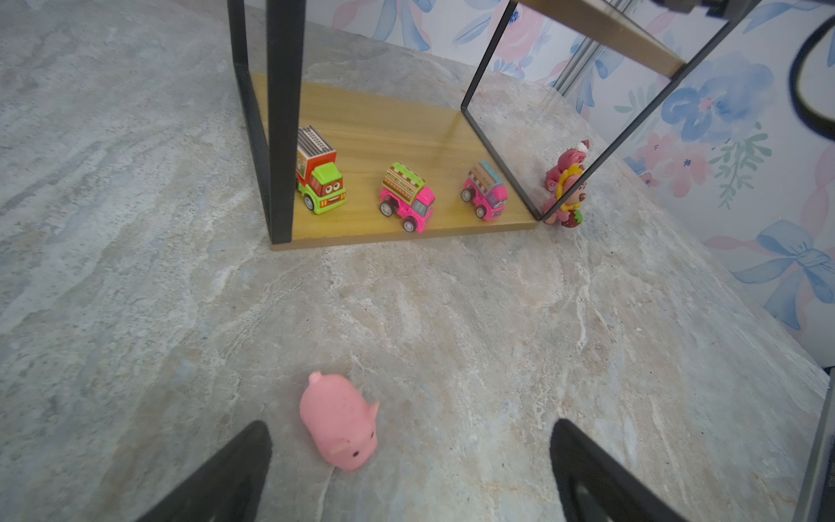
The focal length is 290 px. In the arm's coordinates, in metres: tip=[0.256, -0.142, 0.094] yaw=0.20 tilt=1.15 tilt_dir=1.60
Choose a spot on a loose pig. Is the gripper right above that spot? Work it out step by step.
Loose pig: at (340, 420)
Where the gripper would land: (360, 462)
Gap right in the image ≈ -0.013 m
Gap up in the image ≈ 0.016 m
Image right, in the arm's axes = (cos(yaw), sin(yaw)) = (cos(0.20), sin(0.20)) = (0.980, 0.199)
Image up, in the arm's axes = (-sin(yaw), cos(yaw)) = (-0.199, 0.980)
Move = gap right * image right + gap up * image up = -0.013 * (0.980, 0.199) + 0.016 * (-0.199, 0.980) = (-0.016, 0.013) m
New position = tip + move = (0.256, -0.142) + (-0.016, 0.013) = (0.240, -0.129) m
Length of the move = sqrt((-0.016)^2 + 0.013^2) = 0.021 m
Lined up (within 0.02 m)? 0.021 >= 0.02, so no
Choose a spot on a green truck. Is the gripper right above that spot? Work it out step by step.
Green truck: at (321, 181)
Where the gripper would land: (360, 462)
Gap right in the image ≈ -0.049 m
Gap up in the image ≈ 0.157 m
Image right, in the arm's axes = (cos(yaw), sin(yaw)) = (cos(0.20), sin(0.20)) = (0.980, 0.199)
Image up, in the arm's axes = (-sin(yaw), cos(yaw)) = (-0.199, 0.980)
Move = gap right * image right + gap up * image up = -0.049 * (0.980, 0.199) + 0.157 * (-0.199, 0.980) = (-0.079, 0.144) m
New position = tip + move = (0.256, -0.142) + (-0.079, 0.144) = (0.177, 0.002) m
Length of the move = sqrt((-0.079)^2 + 0.144^2) = 0.164 m
Lined up (within 0.02 m)? 0.164 >= 0.02, so no
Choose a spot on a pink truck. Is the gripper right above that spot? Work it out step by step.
Pink truck: at (407, 199)
Where the gripper would land: (360, 462)
Gap right in the image ≈ 0.018 m
Gap up in the image ≈ 0.169 m
Image right, in the arm's axes = (cos(yaw), sin(yaw)) = (cos(0.20), sin(0.20)) = (0.980, 0.199)
Image up, in the arm's axes = (-sin(yaw), cos(yaw)) = (-0.199, 0.980)
Move = gap right * image right + gap up * image up = 0.018 * (0.980, 0.199) + 0.169 * (-0.199, 0.980) = (-0.016, 0.169) m
New position = tip + move = (0.256, -0.142) + (-0.016, 0.169) = (0.240, 0.027) m
Length of the move = sqrt((-0.016)^2 + 0.169^2) = 0.170 m
Lined up (within 0.02 m)? 0.170 >= 0.02, so no
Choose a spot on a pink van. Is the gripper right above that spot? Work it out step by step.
Pink van: at (485, 192)
Where the gripper would land: (360, 462)
Gap right in the image ≈ 0.101 m
Gap up in the image ≈ 0.213 m
Image right, in the arm's axes = (cos(yaw), sin(yaw)) = (cos(0.20), sin(0.20)) = (0.980, 0.199)
Image up, in the arm's axes = (-sin(yaw), cos(yaw)) = (-0.199, 0.980)
Move = gap right * image right + gap up * image up = 0.101 * (0.980, 0.199) + 0.213 * (-0.199, 0.980) = (0.057, 0.229) m
New position = tip + move = (0.256, -0.142) + (0.057, 0.229) = (0.313, 0.087) m
Length of the move = sqrt(0.057^2 + 0.229^2) = 0.236 m
Lined up (within 0.02 m)? 0.236 >= 0.02, so no
